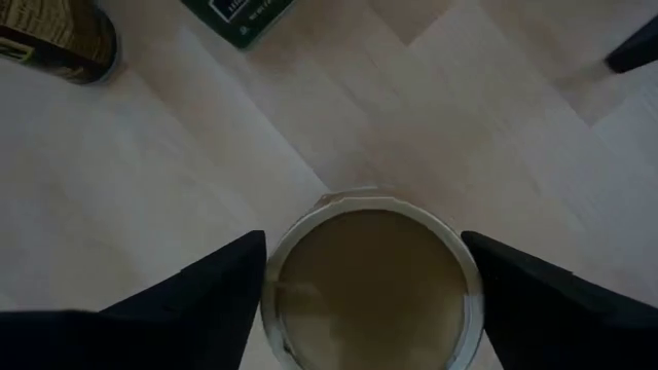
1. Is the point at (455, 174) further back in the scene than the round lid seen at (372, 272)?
Yes.
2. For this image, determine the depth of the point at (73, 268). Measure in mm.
The depth is 219 millimetres.
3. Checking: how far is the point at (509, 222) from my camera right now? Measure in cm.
It's roughly 18.9 centimetres from the lens.
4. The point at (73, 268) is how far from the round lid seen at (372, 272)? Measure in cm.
It comes to 22.8 centimetres.
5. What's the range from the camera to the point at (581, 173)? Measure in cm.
18.3 centimetres.
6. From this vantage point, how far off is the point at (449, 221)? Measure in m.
Somewhere near 0.192 metres.
